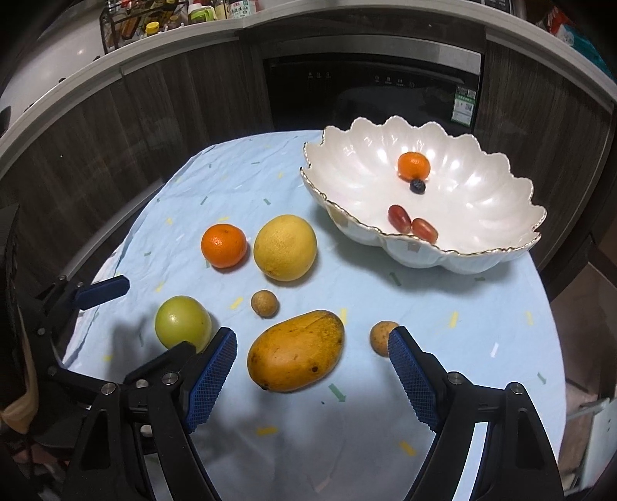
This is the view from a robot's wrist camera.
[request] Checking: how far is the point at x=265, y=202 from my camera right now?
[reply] From the viewpoint of this photo, the point at x=265, y=202 is 0.296 meters away.
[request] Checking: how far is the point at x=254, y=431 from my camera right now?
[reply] From the viewpoint of this photo, the point at x=254, y=431 is 0.136 meters away.
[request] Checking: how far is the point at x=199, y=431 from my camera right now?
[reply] From the viewpoint of this photo, the point at x=199, y=431 is 0.134 meters away.
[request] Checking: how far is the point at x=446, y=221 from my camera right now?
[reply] From the viewpoint of this photo, the point at x=446, y=221 is 0.240 meters away.
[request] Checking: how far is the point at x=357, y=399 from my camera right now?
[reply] From the viewpoint of this photo, the point at x=357, y=399 is 0.147 meters away.
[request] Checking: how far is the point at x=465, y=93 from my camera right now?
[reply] From the viewpoint of this photo, the point at x=465, y=93 is 0.308 meters away.
